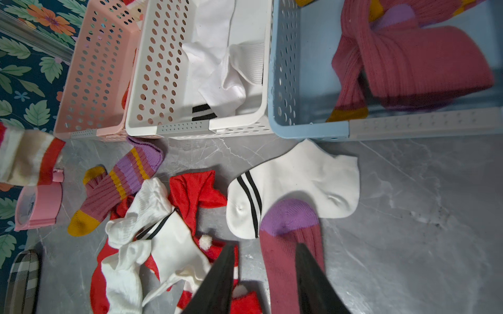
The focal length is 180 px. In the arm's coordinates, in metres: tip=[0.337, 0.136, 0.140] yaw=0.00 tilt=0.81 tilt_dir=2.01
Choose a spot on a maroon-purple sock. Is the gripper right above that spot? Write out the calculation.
Maroon-purple sock: pixel (290, 223)
Where the gripper would land: (303, 226)
Error right in the image ~ -0.013 m
Error up in the image ~ 0.003 m
Image right, in the arm's axes = (cos(yaw), sin(yaw)) = (cos(0.00), sin(0.00)) = (1.000, 0.000)
Image up, in the arm's axes = (-sin(yaw), cos(yaw)) = (0.000, 1.000)
Move = error right * image right + error up * image up = -0.013 * (1.000, 0.000) + 0.003 * (0.000, 1.000) = (-0.013, 0.003) m
Target = tip + move = (0.337, 0.136) + (-0.013, 0.003) = (0.324, 0.139) m
Distance to move = sqrt((-0.013)**2 + 0.003**2) = 0.013 m
Lined up (within 0.02 m)? 0.013 < 0.02, so yes
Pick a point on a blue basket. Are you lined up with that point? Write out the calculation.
Blue basket: pixel (304, 85)
Where the gripper would land: (303, 226)
Error right in the image ~ 0.011 m
Error up in the image ~ 0.167 m
Image right, in the arm's axes = (cos(yaw), sin(yaw)) = (cos(0.00), sin(0.00)) = (1.000, 0.000)
Image up, in the arm's axes = (-sin(yaw), cos(yaw)) = (0.000, 1.000)
Move = error right * image right + error up * image up = 0.011 * (1.000, 0.000) + 0.167 * (0.000, 1.000) = (0.011, 0.167) m
Target = tip + move = (0.337, 0.136) + (0.011, 0.167) = (0.348, 0.303) m
Distance to move = sqrt(0.011**2 + 0.167**2) = 0.167 m
Lined up (within 0.02 m)? 0.167 >= 0.02, so no
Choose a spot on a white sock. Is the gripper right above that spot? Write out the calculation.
White sock: pixel (315, 177)
Where the gripper would land: (303, 226)
Error right in the image ~ 0.017 m
Error up in the image ~ 0.052 m
Image right, in the arm's axes = (cos(yaw), sin(yaw)) = (cos(0.00), sin(0.00)) = (1.000, 0.000)
Image up, in the arm's axes = (-sin(yaw), cos(yaw)) = (0.000, 1.000)
Move = error right * image right + error up * image up = 0.017 * (1.000, 0.000) + 0.052 * (0.000, 1.000) = (0.017, 0.052) m
Target = tip + move = (0.337, 0.136) + (0.017, 0.052) = (0.354, 0.188) m
Distance to move = sqrt(0.017**2 + 0.052**2) = 0.055 m
Lined up (within 0.02 m)? 0.055 >= 0.02, so no
